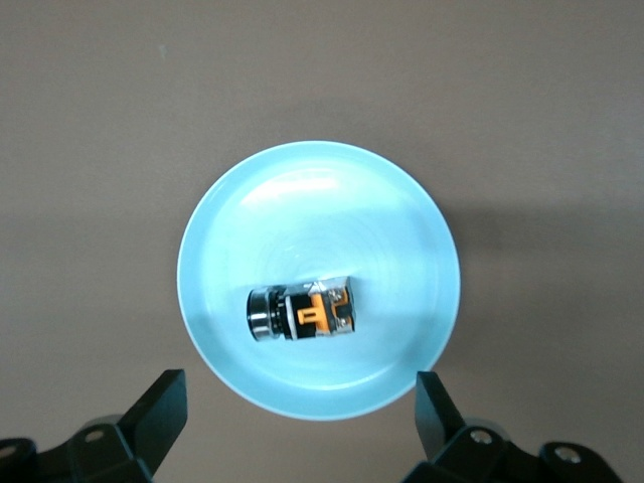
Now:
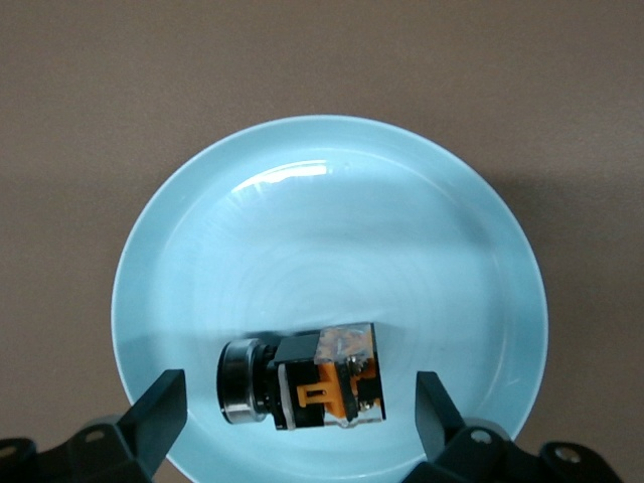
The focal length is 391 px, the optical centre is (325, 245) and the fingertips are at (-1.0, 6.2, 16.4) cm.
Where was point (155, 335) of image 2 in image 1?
[205, 290]
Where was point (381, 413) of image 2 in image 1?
[351, 327]
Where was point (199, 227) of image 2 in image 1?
[233, 215]
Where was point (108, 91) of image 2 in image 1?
[173, 129]
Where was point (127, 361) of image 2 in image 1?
[187, 308]
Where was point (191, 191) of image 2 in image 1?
[227, 192]
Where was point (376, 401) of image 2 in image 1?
[348, 319]
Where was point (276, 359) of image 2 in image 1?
[284, 294]
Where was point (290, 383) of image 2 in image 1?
[293, 309]
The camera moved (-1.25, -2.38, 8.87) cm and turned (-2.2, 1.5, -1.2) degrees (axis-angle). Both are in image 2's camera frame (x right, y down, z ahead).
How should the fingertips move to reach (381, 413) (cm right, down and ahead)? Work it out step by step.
Match in image 1: (351, 327)
Lens distortion: small
Without the rotation = (351, 327) rotated by (2.2, -1.5, 1.2) degrees = (339, 312)
Shift in y = 312 - 413 = -101 px
Pixels from centre = 312 - 245 = 67 px
Depth = (focal length · move down - pixels from centre · move ahead) / shift = (391 · (-2.38) - 67 · 8.87) / (-101) = (-930.58 - 594.29) / (-101) = -1524.87 / (-101) = 15.1 cm
Right of the camera = (x - centre x) · depth / focal length = (381 - 325) · 15.1 / 391 = 2.2 cm
Down from the camera = (y - centre y) · depth / focal length = (413 - 245) · 15.1 / 391 = 6.5 cm
Offset = (right, down, depth) - fingertips = (2.2, 6.5, 15.1) - (-1.0, 6.2, 16.4) = (3.2, 0.3, -1.3) cm
Would the fingertips close on that exact spot? maybe
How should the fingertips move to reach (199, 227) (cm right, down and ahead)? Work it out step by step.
Match in image 1: (233, 215)
Lens distortion: small
Without the rotation = (233, 215) rotated by (2.2, -1.5, 1.2) degrees = (223, 198)
Shift in y = 198 - 227 = -29 px
Pixels from centre = 198 - 245 = -47 px
Depth = (focal length · move down - pixels from centre · move ahead) / shift = (391 · (-2.38) - (-47) · 8.87) / (-29) = (-930.58 - (-416.89)) / (-29) = -513.69 / (-29) = 17.7 cm
Right of the camera = (x - centre x) · depth / focal length = (199 - 325) · 17.7 / 391 = -5.7 cm
Down from the camera = (y - centre y) · depth / focal length = (227 - 245) · 17.7 / 391 = -0.8 cm
Offset = (right, down, depth) - fingertips = (-5.7, -0.8, 17.7) - (-1.0, 6.2, 16.4) = (-4.7, -7.0, 1.3) cm
Would the fingertips close on that exact spot? no
